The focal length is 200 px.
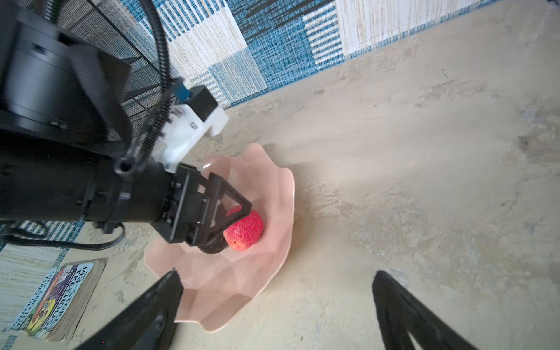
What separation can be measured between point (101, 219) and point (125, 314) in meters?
0.125

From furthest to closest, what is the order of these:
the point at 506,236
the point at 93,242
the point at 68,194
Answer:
the point at 93,242
the point at 506,236
the point at 68,194

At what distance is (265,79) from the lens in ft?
1.784

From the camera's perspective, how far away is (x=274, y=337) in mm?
234

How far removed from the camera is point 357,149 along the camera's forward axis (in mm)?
319

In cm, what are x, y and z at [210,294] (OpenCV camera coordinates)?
(-8.9, 15.3, 26.4)

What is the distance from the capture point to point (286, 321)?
237 millimetres

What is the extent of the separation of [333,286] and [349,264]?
31 millimetres

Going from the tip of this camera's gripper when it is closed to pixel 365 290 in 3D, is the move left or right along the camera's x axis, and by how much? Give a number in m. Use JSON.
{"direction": "right", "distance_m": 0.100}

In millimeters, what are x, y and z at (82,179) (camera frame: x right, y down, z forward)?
(-140, 5, 142)

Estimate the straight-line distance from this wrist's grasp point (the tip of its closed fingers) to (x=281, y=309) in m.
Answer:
0.187

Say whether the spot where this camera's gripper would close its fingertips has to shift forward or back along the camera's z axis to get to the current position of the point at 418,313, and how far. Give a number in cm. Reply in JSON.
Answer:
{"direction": "back", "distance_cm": 2.7}

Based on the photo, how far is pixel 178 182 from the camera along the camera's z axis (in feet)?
0.610

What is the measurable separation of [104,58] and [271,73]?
451mm

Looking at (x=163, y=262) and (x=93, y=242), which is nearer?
(x=163, y=262)

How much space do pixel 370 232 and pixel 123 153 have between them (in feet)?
0.889

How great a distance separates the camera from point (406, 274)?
21.3 centimetres

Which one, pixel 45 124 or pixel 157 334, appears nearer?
pixel 157 334

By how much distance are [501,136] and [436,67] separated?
0.522 ft

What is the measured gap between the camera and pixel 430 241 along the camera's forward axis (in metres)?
0.218

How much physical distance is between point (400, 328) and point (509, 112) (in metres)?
0.330

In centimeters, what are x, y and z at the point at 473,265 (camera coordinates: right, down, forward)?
(19.5, 8.6, 19.5)

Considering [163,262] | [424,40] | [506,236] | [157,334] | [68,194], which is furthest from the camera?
[424,40]

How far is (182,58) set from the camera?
51.8cm

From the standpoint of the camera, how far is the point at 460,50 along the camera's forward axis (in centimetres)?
33.4

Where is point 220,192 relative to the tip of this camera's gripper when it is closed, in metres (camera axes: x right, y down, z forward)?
(-0.055, -0.032, 0.103)

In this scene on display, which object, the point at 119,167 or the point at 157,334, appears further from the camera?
the point at 119,167
